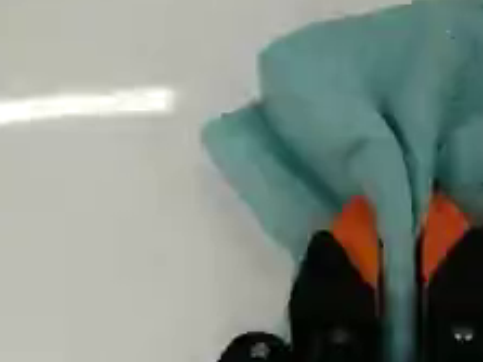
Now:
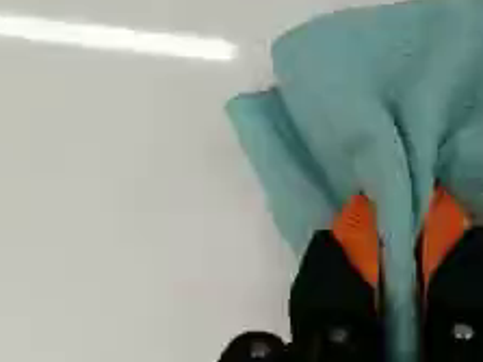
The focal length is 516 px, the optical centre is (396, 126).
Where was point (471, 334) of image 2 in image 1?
on the gripper
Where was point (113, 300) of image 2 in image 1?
out of view
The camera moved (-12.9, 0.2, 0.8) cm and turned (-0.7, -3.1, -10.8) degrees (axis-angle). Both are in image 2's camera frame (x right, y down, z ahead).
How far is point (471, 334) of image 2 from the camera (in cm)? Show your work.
In image 1: it moves with the camera, so can't triangulate
Depth ≈ 12.3 cm
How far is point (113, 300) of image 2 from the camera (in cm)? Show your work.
In image 1: out of view, so can't triangulate
Depth ≈ 20.8 cm
